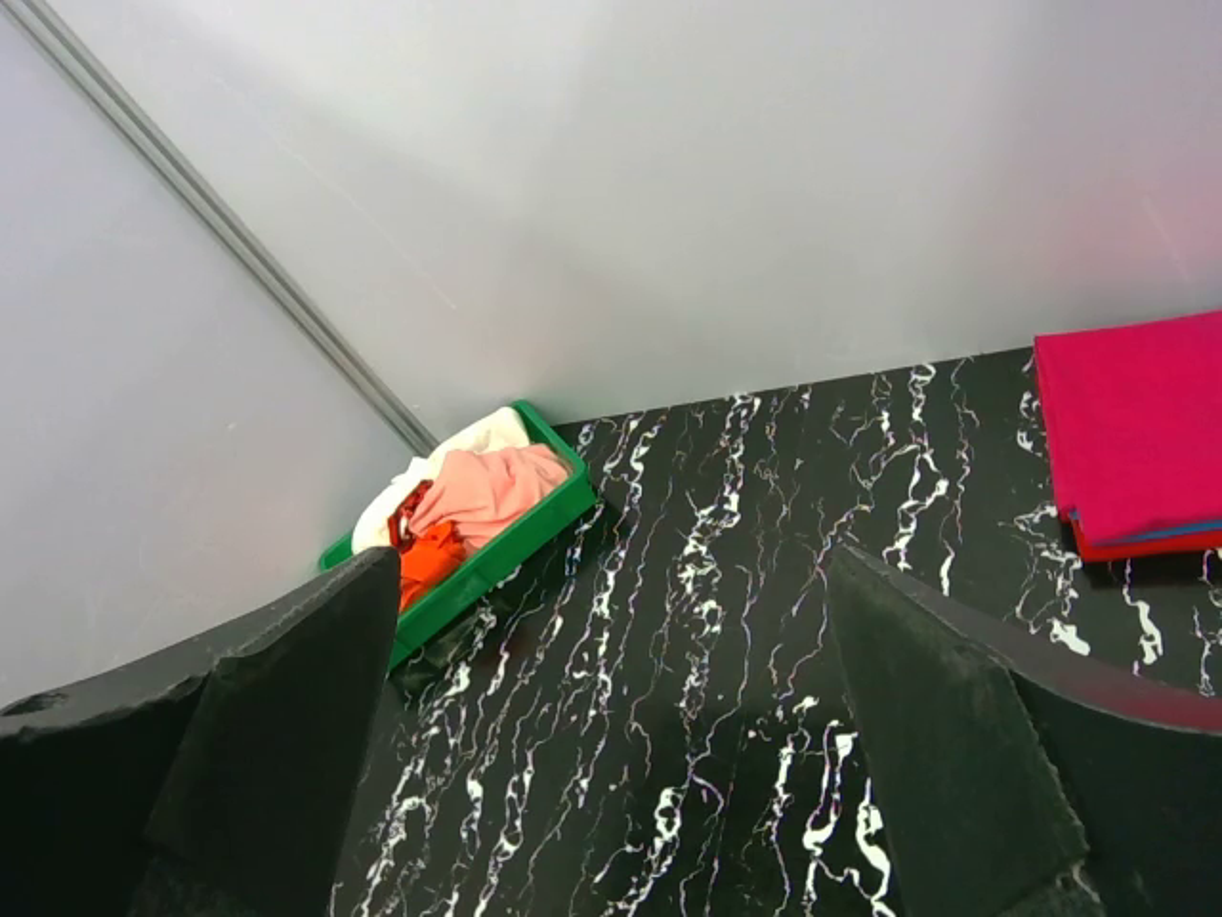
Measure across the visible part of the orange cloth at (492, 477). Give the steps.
Actual span ≈ 16.6 cm
Edges: (434, 524), (534, 445)
Span in the image = √((534 - 434)² + (524 - 445)²) = 127 px
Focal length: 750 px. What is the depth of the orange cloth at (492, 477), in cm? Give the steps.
Depth = focal length · actual span / span in the image = 750 · 16.6 / 127 = 98.0 cm
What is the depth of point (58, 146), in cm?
81.8
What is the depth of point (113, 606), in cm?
82.9
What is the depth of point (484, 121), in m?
0.76
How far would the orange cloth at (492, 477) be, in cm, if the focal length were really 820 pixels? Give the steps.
Depth = focal length · actual span / span in the image = 820 · 16.6 / 127 = 107.2 cm
